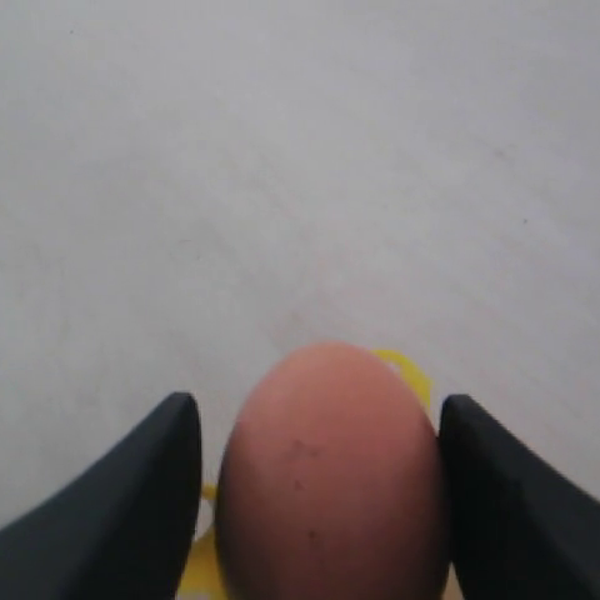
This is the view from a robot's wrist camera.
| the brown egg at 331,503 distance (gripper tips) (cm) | 2.5 |
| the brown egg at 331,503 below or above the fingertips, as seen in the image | below |
